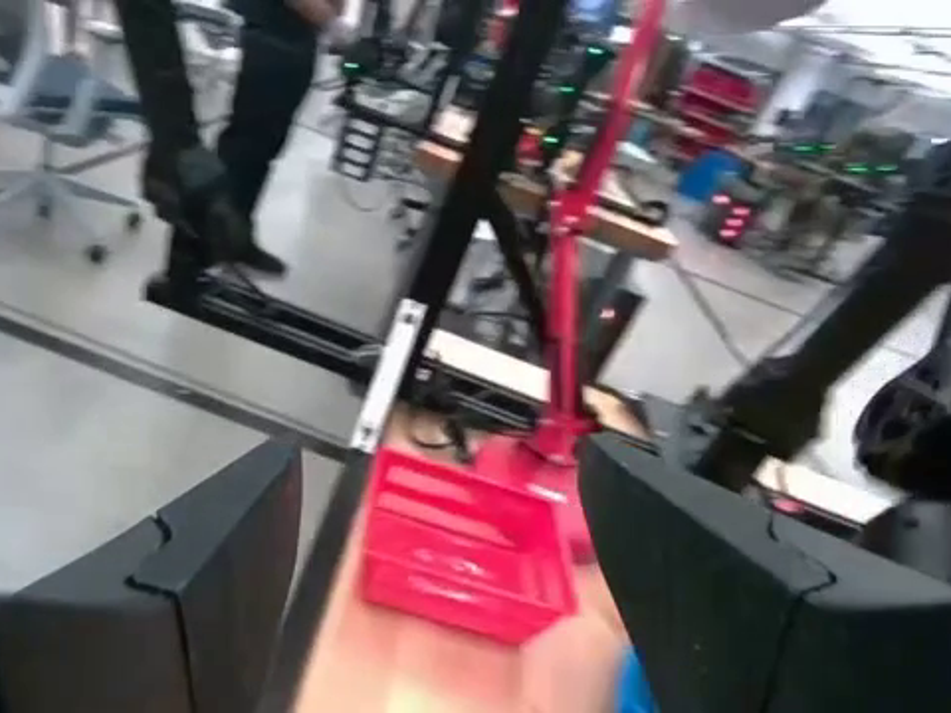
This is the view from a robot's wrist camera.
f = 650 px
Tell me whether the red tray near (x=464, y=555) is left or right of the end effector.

Right, no doubt.

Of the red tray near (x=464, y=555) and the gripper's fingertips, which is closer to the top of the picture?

The gripper's fingertips are closer to the top edge than the red tray near (x=464, y=555).

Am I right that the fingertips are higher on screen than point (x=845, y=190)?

No.

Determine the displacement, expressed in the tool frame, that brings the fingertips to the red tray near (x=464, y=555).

You'd move 1.9 in to the right, 10.6 in down and 12.6 in forward.

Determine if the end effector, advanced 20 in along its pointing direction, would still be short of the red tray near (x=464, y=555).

No

